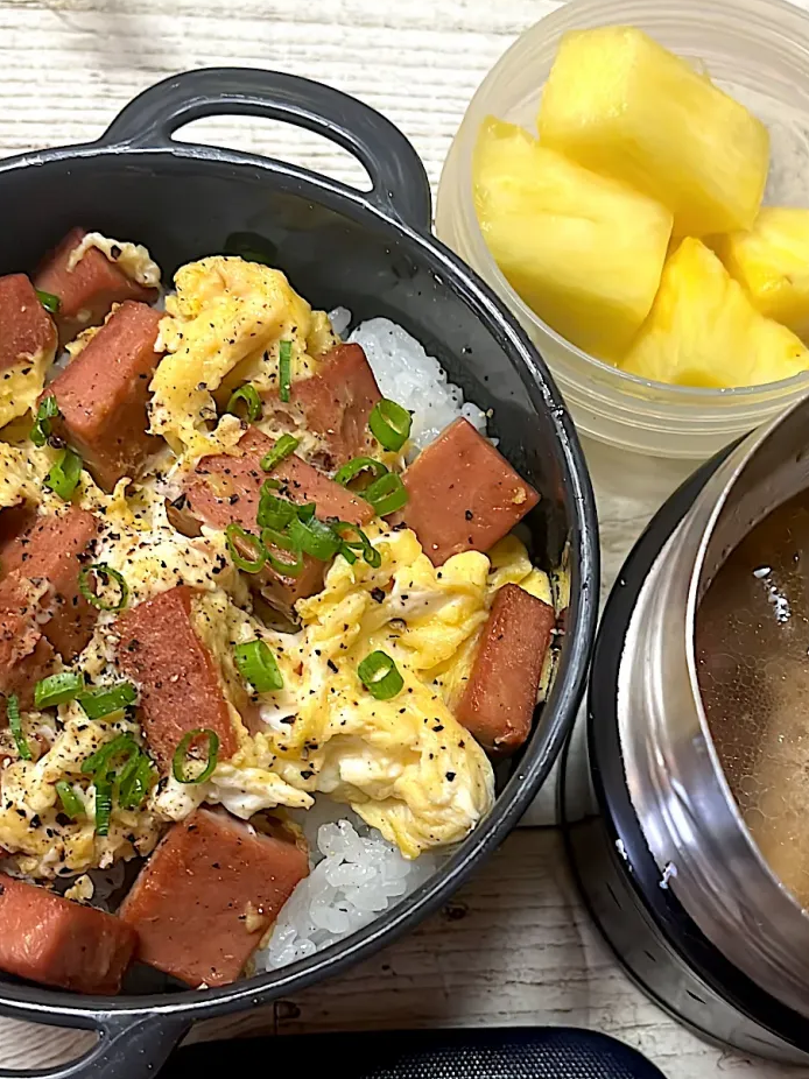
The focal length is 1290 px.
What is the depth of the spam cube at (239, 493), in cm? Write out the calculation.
Opposite edges: (188, 474), (323, 575)
Physical span ≈ 2.5 cm
Span in the image = √((323 - 188)² + (575 - 474)²) = 169 px
Depth = focal length · physical span / span in the image = 1290 · 2.5 / 169 = 19.1 cm
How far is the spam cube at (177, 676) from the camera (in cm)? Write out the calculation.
Opposite edges: (161, 592), (222, 759)
Physical span ≈ 2.5 cm
Span in the image = √((222 - 161)² + (759 - 592)²) = 178 px
Depth = focal length · physical span / span in the image = 1290 · 2.5 / 178 = 18.1 cm
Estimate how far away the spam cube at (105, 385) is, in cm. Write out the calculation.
Opposite edges: (117, 307), (110, 491)
Physical span ≈ 2.8 cm
Span in the image = √((117 - 110)² + (491 - 307)²) = 184 px
Depth = focal length · physical span / span in the image = 1290 · 2.8 / 184 = 19.6 cm
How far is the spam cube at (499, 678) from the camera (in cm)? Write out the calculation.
Opposite edges: (534, 597), (483, 747)
Physical span ≈ 2.3 cm
Span in the image = √((534 - 483)² + (747 - 597)²) = 158 px
Depth = focal length · physical span / span in the image = 1290 · 2.3 / 158 = 18.8 cm
